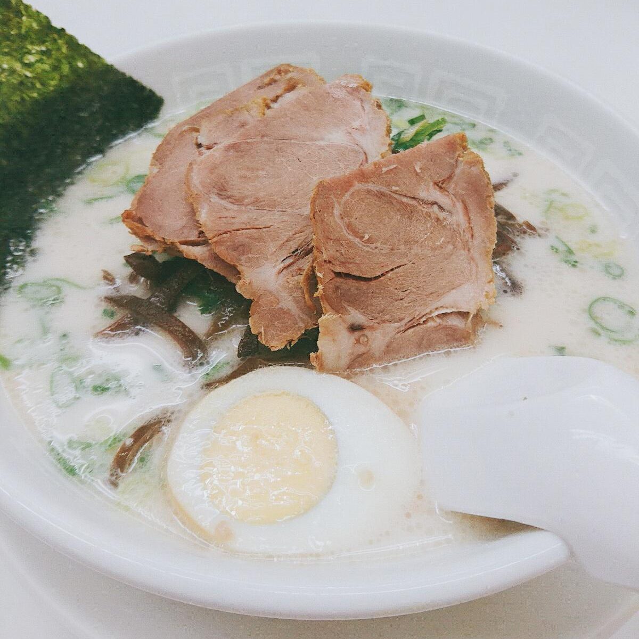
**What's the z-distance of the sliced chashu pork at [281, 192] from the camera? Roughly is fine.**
The camera sees the sliced chashu pork at [281, 192] at a depth of 212 mm.

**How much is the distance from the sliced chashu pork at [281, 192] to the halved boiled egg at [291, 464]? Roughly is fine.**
The sliced chashu pork at [281, 192] and the halved boiled egg at [291, 464] sit about 70 mm from each other.

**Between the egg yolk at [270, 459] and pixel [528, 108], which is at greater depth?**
For the egg yolk at [270, 459] versus pixel [528, 108], the deeper object is pixel [528, 108].

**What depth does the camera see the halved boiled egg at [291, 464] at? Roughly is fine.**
Seen from the camera, the halved boiled egg at [291, 464] lies at a depth of 181 mm.

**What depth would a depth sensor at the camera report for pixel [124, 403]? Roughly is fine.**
Seen from the camera, pixel [124, 403] lies at a depth of 201 mm.

